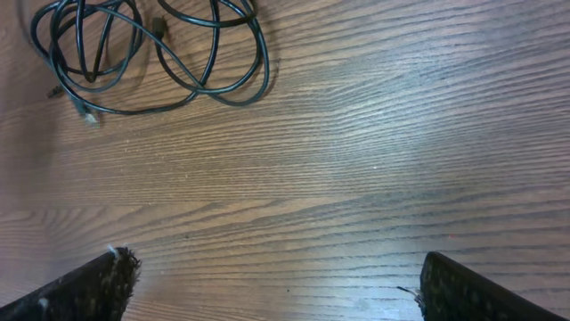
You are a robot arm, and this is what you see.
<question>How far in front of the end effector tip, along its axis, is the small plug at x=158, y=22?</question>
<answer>26.7 centimetres.</answer>
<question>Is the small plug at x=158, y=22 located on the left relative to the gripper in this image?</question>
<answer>Yes.</answer>
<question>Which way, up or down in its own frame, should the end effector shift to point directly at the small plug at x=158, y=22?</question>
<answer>Up.</answer>
